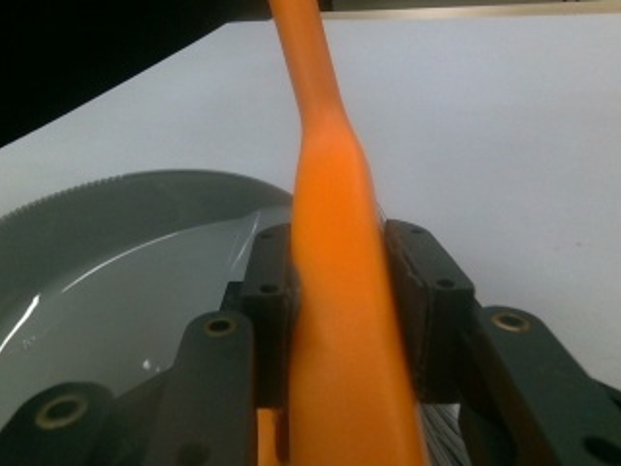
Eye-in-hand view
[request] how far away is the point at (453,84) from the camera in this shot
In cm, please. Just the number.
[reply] 29.1
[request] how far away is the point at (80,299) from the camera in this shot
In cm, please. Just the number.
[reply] 19.3
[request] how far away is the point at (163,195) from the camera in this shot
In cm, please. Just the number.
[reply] 21.3
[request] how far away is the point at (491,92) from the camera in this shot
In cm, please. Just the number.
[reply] 27.0
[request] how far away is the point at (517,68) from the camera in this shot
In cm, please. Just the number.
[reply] 28.7
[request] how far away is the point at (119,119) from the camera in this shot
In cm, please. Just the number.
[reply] 37.5
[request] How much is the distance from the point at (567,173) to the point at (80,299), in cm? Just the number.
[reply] 23.5
